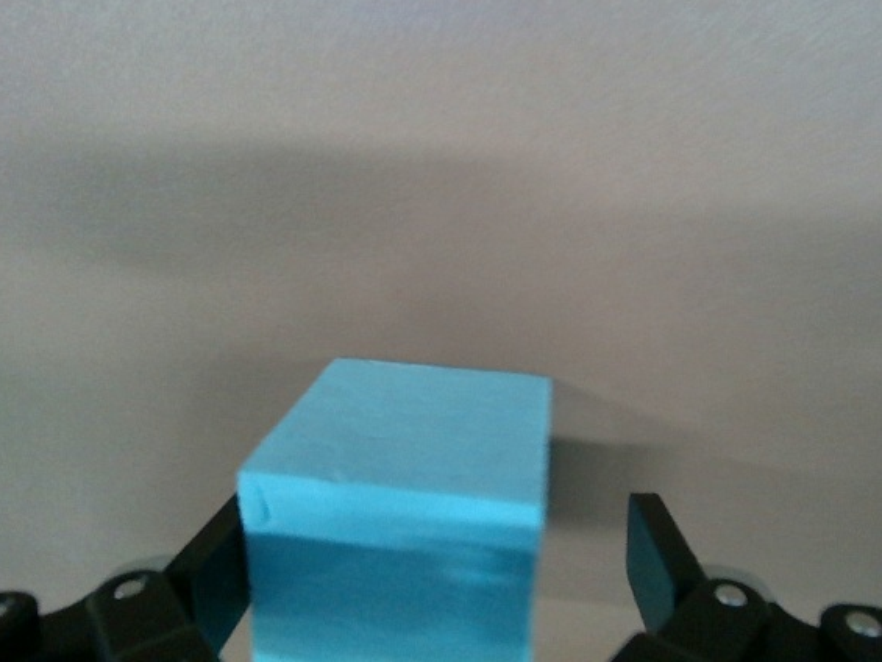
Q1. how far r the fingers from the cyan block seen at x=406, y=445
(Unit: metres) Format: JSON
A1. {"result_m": 0.049}

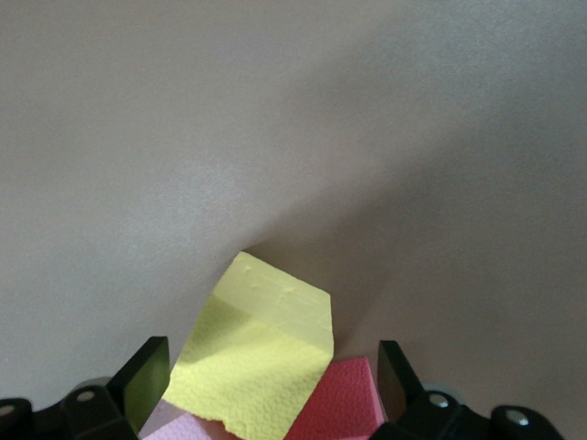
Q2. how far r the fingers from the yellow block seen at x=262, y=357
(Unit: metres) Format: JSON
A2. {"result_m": 0.012}

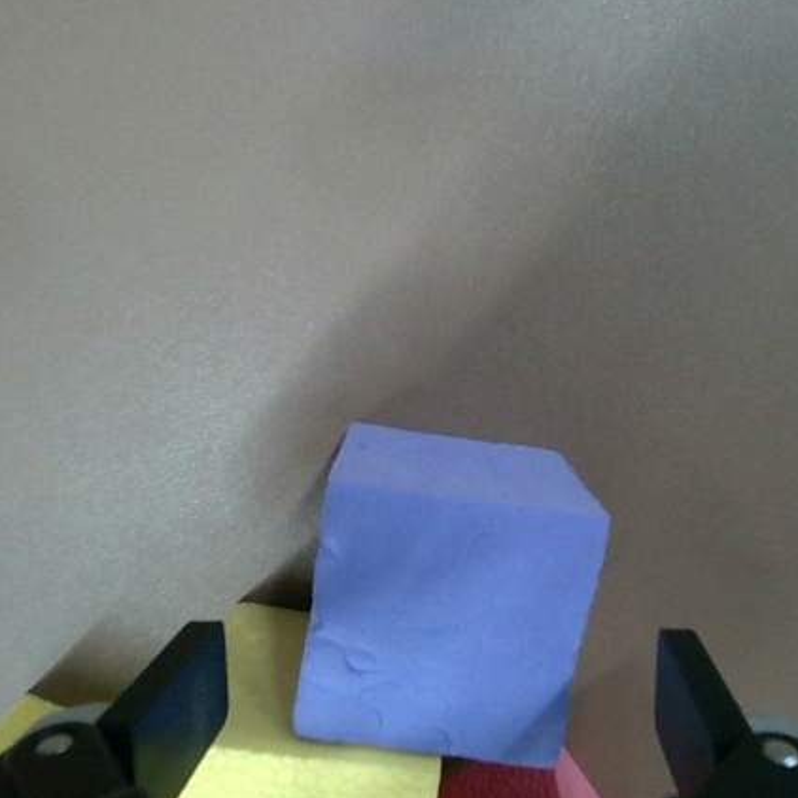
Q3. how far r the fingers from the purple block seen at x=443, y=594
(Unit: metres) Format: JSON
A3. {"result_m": 0.021}

